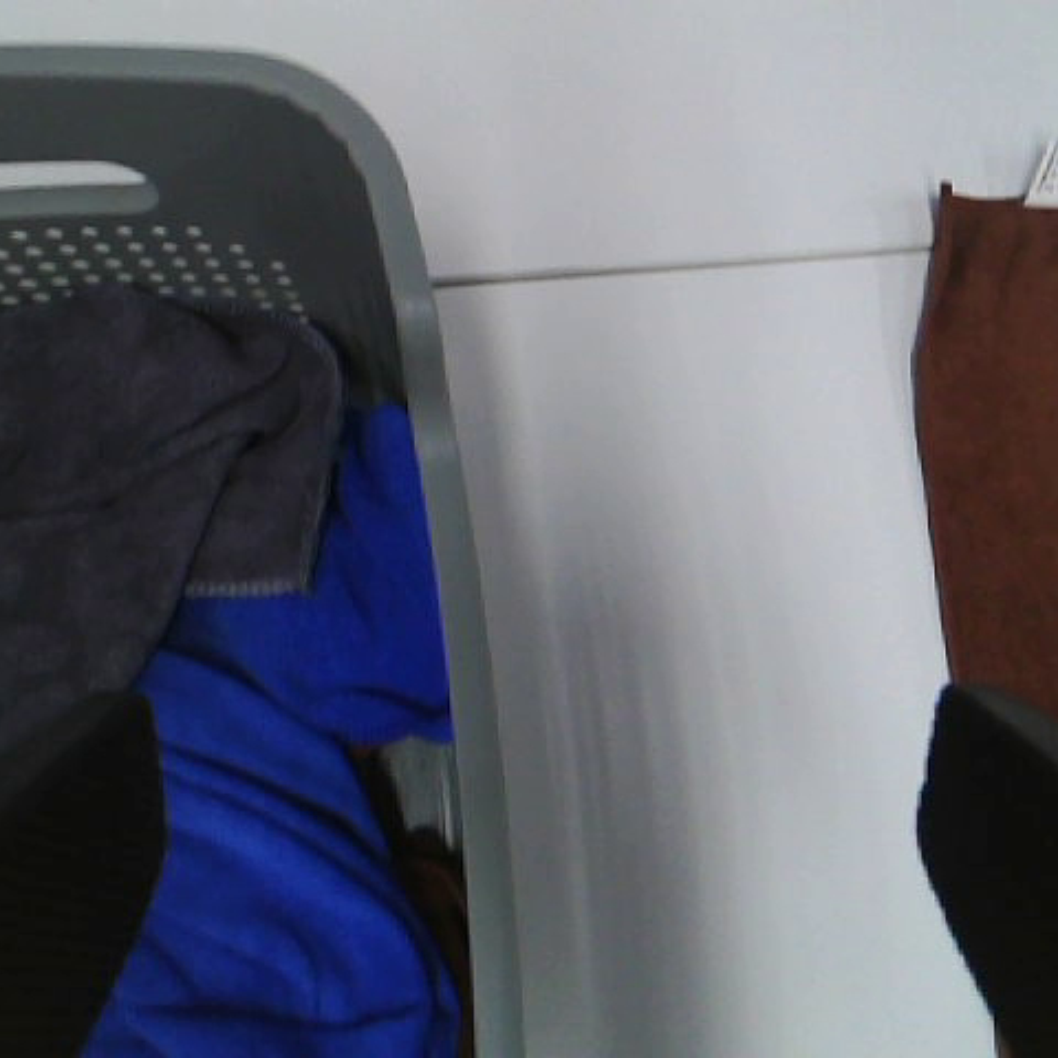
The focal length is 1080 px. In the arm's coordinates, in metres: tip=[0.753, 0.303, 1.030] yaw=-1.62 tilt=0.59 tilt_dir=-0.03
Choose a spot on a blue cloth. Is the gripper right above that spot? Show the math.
Blue cloth: at (285, 946)
Spot straight below the gripper: (529, 739)
Offset right in the image: about -0.074 m
Offset up in the image: about -0.062 m
Image right, in the arm's axes = (cos(yaw), sin(yaw)) = (cos(-1.62), sin(-1.62)) = (-0.049, -0.999)
Image up, in the arm's axes = (-sin(yaw), cos(yaw)) = (0.999, -0.049)
Move = offset right * image right + offset up * image up = -0.074 * (-0.049, -0.999) + (-0.062) * (0.999, -0.049) = (-0.058, 0.077) m
Target = tip + move = (0.753, 0.303) + (-0.058, 0.077) = (0.695, 0.380) m
Length of the move = sqrt((-0.058)^2 + 0.077^2) = 0.096 m
Lined up (within 0.02 m)? 0.096 >= 0.02, so no
